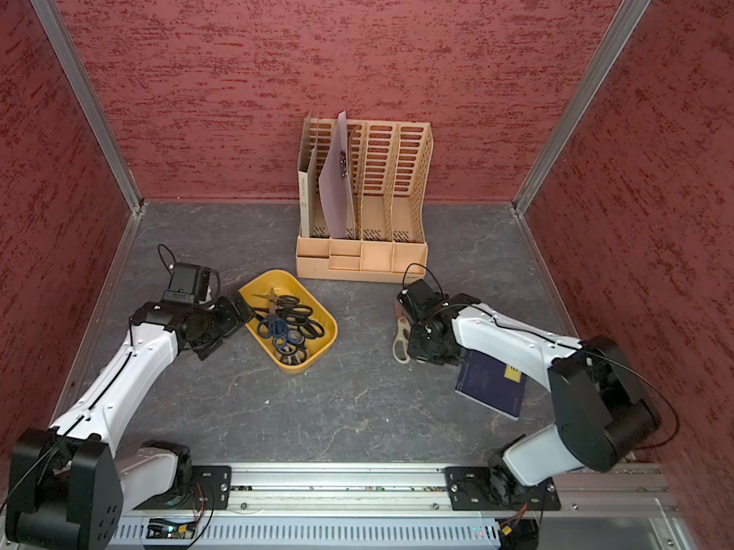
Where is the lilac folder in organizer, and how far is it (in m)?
(339, 216), 1.099 m
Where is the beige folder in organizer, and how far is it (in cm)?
(306, 215), 96.2 cm
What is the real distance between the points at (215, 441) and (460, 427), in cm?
50.2
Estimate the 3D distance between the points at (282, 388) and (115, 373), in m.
0.46
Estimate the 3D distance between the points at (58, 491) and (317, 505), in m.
0.48
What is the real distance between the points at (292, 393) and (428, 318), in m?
0.37
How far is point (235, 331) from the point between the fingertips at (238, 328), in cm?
9.6
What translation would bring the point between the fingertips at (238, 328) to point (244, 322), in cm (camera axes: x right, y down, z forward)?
2.8, -3.1, -8.9
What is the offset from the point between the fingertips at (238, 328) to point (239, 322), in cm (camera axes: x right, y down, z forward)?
2.1, -3.4, -9.7
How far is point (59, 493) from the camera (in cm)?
42.5
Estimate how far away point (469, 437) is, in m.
0.82
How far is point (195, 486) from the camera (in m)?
0.75
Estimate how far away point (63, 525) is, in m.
0.41
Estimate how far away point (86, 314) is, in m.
1.02
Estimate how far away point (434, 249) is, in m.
1.13
